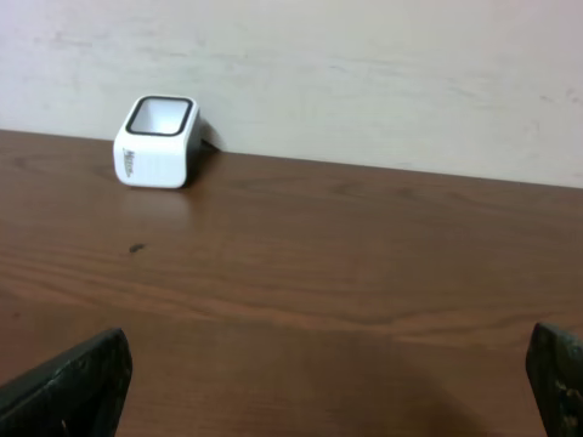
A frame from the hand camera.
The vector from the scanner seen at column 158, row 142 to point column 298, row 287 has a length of 0.26 m.
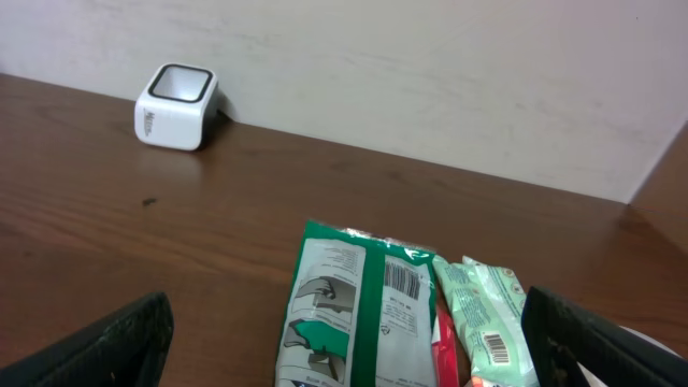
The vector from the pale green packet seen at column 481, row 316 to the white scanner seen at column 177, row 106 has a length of 0.44 m.
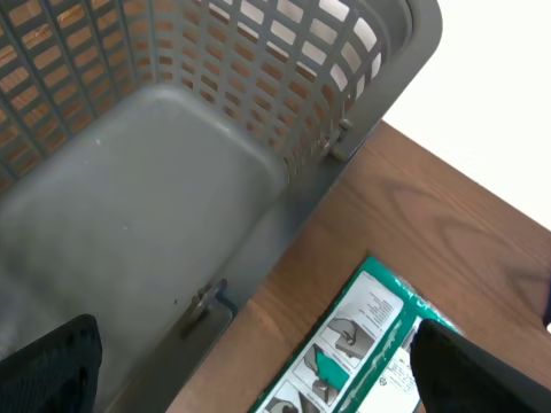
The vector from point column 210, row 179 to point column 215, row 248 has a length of 0.09 m.
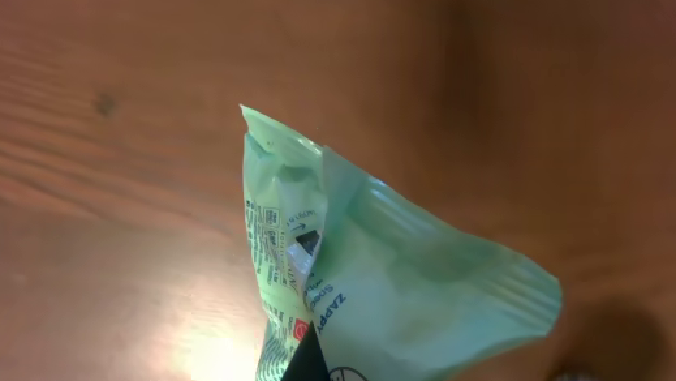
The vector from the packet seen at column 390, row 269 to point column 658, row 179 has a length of 0.32 m.
